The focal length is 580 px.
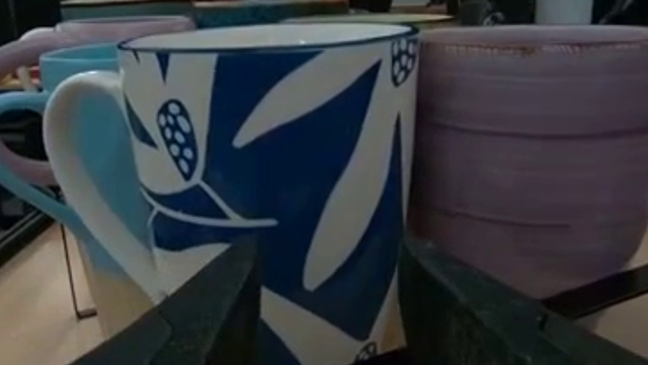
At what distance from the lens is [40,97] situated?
0.226 m

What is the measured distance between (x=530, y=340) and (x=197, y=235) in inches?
3.83

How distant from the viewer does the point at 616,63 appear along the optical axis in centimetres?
16.1

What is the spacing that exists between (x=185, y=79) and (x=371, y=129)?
0.151 ft

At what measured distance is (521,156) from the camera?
169 mm

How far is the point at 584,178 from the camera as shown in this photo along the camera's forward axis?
169 mm

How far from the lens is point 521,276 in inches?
7.21

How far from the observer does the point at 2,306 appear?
0.504 m

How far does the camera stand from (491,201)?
175mm

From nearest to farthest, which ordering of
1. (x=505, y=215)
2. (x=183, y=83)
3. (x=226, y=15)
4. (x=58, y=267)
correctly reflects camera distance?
1. (x=183, y=83)
2. (x=505, y=215)
3. (x=226, y=15)
4. (x=58, y=267)

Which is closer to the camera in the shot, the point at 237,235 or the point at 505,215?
the point at 237,235

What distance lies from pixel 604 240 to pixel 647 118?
1.48 inches

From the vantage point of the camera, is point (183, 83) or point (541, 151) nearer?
point (183, 83)

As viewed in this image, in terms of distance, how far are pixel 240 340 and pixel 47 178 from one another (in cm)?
20.2

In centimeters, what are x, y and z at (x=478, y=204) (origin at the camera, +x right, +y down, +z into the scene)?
(4.6, 0.7, 17.7)

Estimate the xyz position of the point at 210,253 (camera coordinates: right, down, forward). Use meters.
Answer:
(-0.030, 0.018, 0.149)

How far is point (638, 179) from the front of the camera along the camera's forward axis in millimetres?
177

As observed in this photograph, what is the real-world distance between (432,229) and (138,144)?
0.315 ft

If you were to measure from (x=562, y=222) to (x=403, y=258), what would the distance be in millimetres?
90

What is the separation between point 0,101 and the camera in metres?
0.224

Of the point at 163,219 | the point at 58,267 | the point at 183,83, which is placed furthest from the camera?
the point at 58,267

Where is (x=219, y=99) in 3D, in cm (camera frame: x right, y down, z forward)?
(-2.4, -1.9, 13.1)

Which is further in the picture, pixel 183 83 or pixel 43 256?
pixel 43 256
